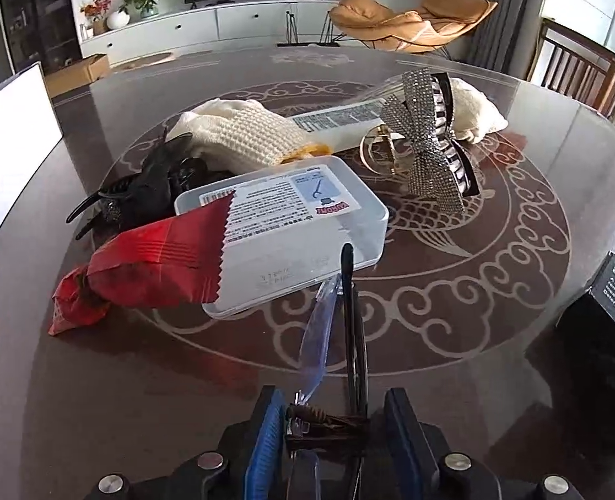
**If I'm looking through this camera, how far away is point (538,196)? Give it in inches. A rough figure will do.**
9in from the camera.

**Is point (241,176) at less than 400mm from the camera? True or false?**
True.

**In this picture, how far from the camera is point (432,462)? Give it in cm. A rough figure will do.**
About 7cm from the camera.

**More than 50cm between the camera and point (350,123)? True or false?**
False.

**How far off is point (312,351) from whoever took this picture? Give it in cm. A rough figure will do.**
Point (312,351) sits about 14cm away.

